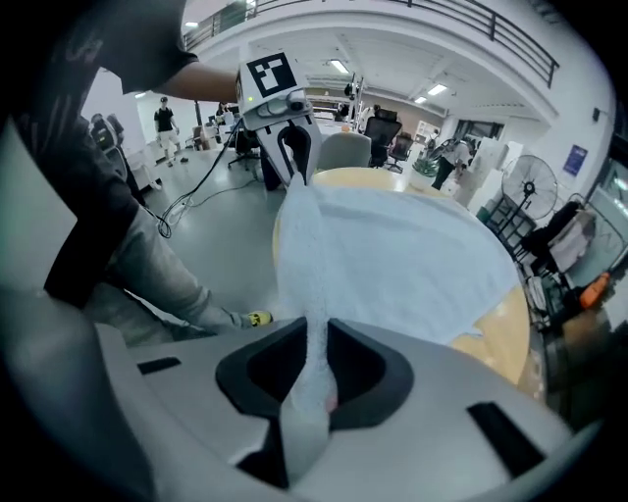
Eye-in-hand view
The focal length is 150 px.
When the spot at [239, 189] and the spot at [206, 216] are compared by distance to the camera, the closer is the spot at [206, 216].
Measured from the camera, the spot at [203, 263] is 1.0 metres away.
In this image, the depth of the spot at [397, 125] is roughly 1.5 metres.
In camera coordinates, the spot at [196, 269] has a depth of 1.0 metres.
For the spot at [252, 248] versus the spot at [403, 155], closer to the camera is the spot at [252, 248].
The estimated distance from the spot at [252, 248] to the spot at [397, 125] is 2.3 metres.
